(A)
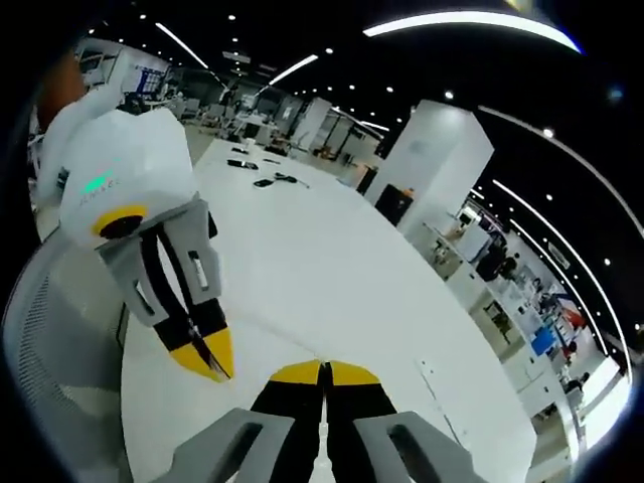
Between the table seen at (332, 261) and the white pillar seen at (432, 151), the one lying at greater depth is the white pillar.
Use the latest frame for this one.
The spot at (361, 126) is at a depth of 5.23 m.
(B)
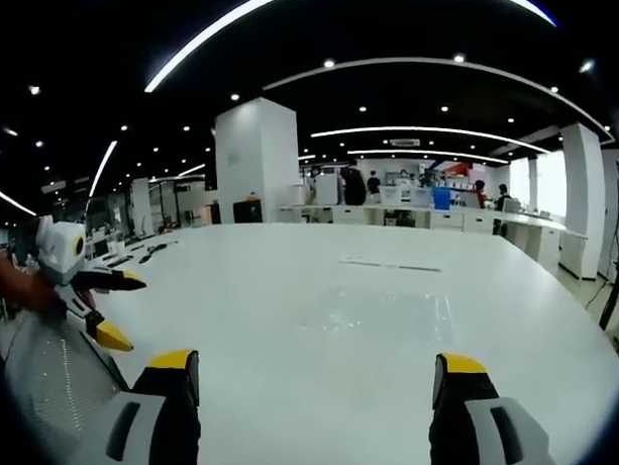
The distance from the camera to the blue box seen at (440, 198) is 2.14 m.
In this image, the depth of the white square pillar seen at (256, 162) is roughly 2.77 m.
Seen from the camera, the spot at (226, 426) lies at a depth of 0.14 m.
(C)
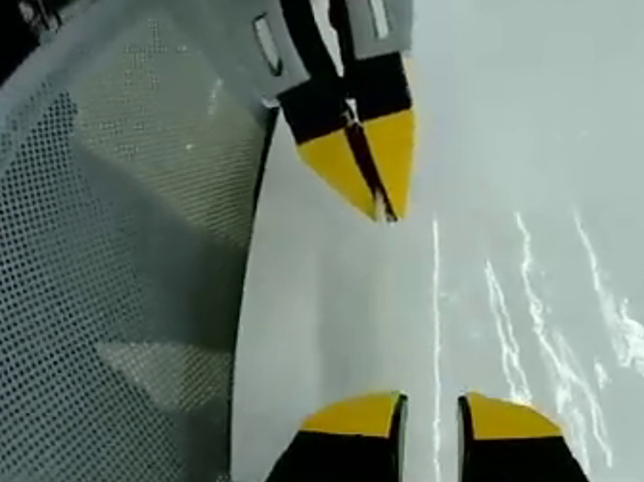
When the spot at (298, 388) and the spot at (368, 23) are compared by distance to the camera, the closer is the spot at (368, 23).
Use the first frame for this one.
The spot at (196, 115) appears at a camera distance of 4.18 m.
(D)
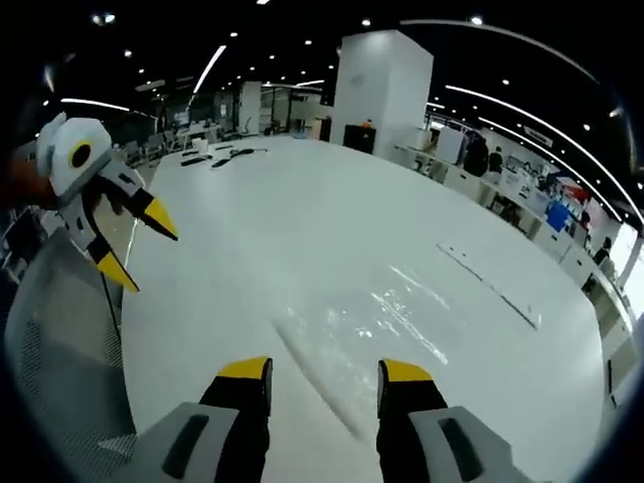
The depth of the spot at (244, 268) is 0.31 m.
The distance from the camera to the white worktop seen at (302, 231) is 0.40 m.
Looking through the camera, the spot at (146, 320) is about 0.20 m away.
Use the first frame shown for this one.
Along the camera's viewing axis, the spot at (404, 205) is 2.42 m out.
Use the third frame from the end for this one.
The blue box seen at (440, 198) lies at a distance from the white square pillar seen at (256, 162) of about 2.38 m.
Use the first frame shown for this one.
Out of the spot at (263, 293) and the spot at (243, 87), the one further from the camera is the spot at (243, 87).
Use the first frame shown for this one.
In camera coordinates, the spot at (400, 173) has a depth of 2.62 m.
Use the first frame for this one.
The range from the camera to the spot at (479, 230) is 1.89 m.
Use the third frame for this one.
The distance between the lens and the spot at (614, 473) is 0.15 m.
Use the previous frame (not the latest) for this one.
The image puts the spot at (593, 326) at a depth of 0.20 m.
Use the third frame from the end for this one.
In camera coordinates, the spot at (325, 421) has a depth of 0.15 m.
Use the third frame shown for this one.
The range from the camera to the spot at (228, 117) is 0.30 m.
